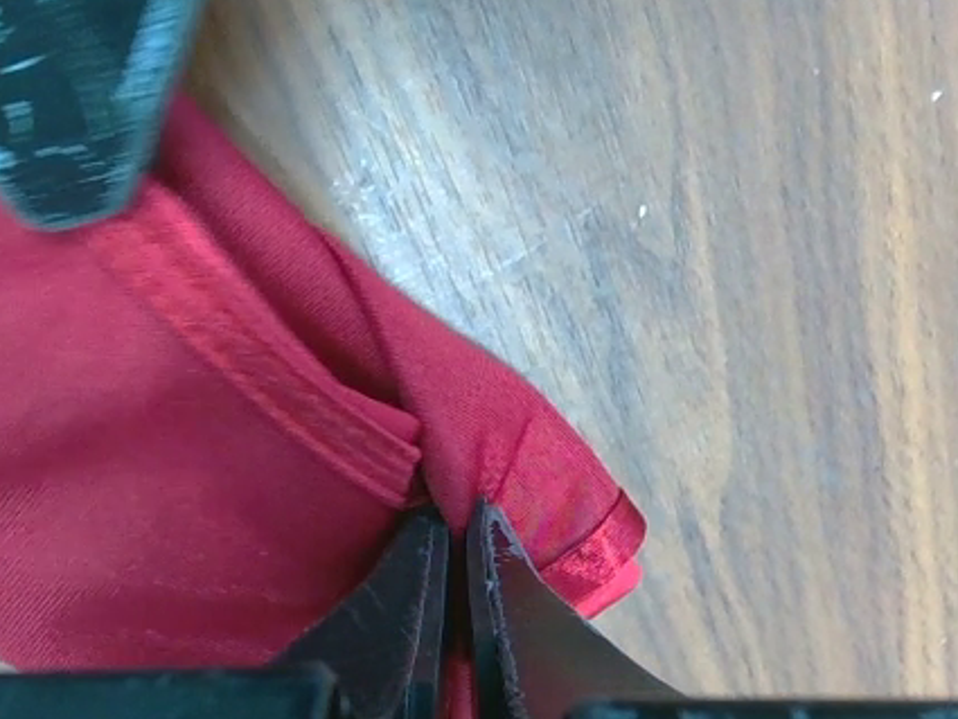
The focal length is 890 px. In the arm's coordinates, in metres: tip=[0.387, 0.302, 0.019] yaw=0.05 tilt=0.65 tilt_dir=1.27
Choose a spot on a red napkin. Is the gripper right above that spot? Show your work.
Red napkin: pixel (136, 438)
Going straight down, the gripper lands at: (447, 507)
Offset right in the image ≈ -0.050 m
Offset up in the image ≈ 0.019 m
Image right, in the arm's axes = (cos(yaw), sin(yaw)) = (cos(0.05), sin(0.05)) = (0.999, 0.050)
Image up, in the arm's axes = (-sin(yaw), cos(yaw)) = (-0.050, 0.999)
Move = offset right × image right + offset up × image up = -0.050 × (0.999, 0.050) + 0.019 × (-0.050, 0.999) = (-0.051, 0.016) m
New position = tip + move = (0.387, 0.302) + (-0.051, 0.016) = (0.336, 0.318) m
Length of the move = √((-0.051)² + 0.016²) = 0.053 m
Lined up (within 0.02 m)? 0.053 ≥ 0.02, so no
